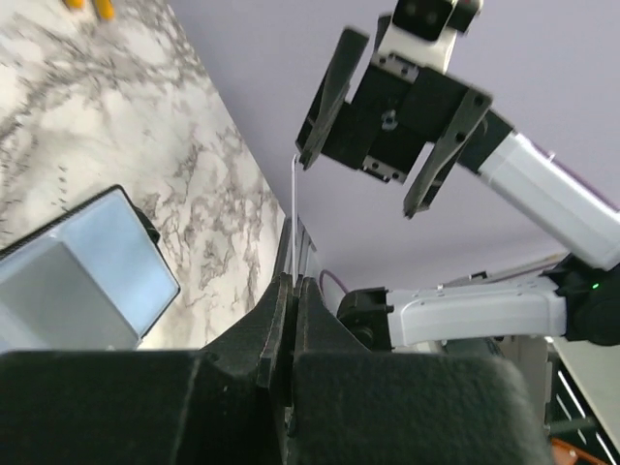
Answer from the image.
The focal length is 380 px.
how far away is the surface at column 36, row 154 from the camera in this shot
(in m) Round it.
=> about 0.25 m
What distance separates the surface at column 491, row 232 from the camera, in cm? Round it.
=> about 75 cm
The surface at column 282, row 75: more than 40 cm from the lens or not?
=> yes
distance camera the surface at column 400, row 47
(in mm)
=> about 310 mm
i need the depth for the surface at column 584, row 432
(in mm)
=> about 2205 mm
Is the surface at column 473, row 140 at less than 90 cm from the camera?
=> yes
